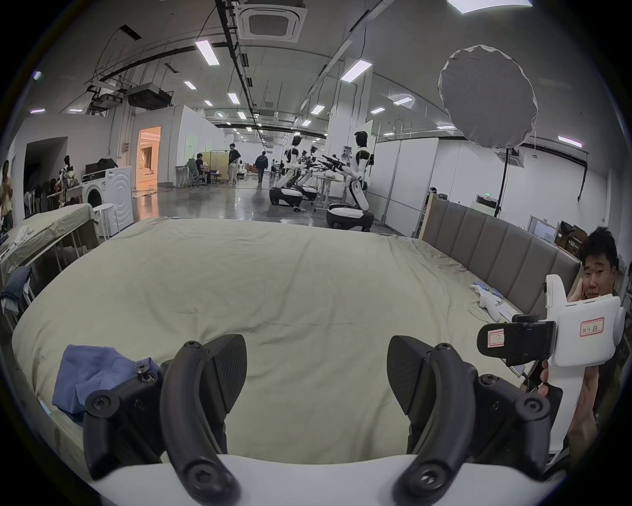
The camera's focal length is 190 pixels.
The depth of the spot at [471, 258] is 86 centimetres.
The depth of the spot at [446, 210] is 106 centimetres.
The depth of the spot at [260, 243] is 75 centimetres.
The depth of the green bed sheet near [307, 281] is 55 centimetres.
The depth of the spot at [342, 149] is 555 centimetres.
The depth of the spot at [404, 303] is 51 centimetres.
